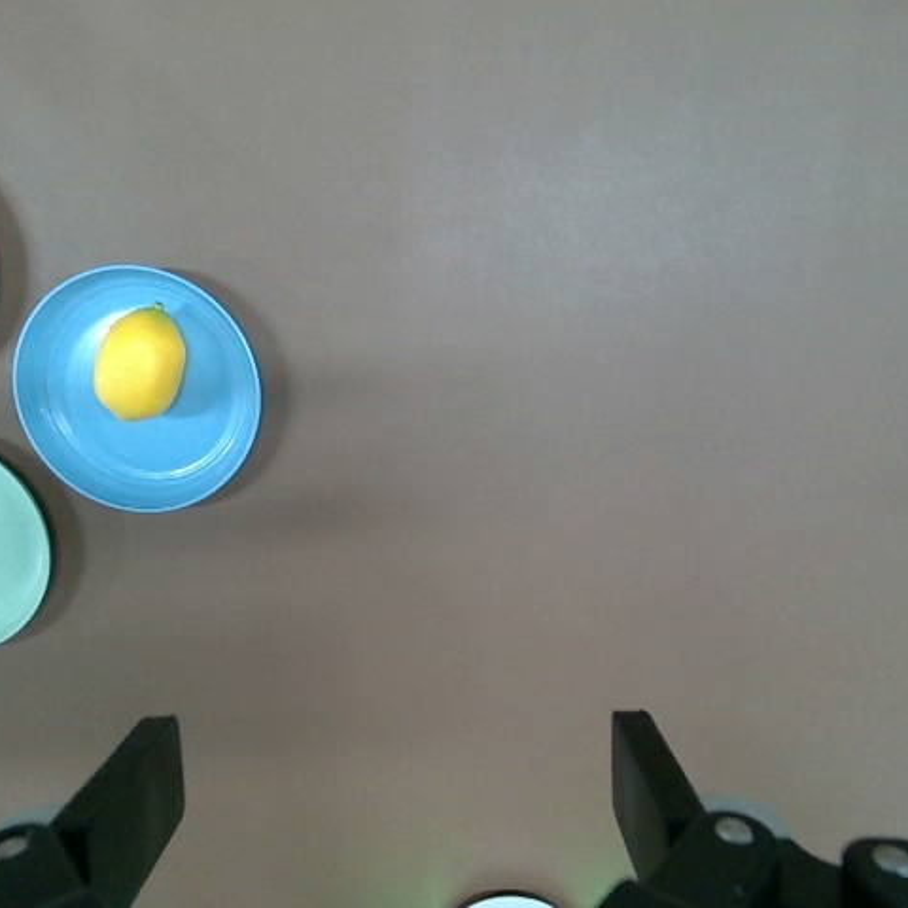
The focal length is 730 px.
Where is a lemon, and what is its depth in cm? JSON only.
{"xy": [142, 354], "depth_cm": 53.8}
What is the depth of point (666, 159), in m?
0.566
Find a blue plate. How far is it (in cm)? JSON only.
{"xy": [167, 462], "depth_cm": 61.5}
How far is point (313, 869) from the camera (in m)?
0.719
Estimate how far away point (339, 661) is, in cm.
66.8
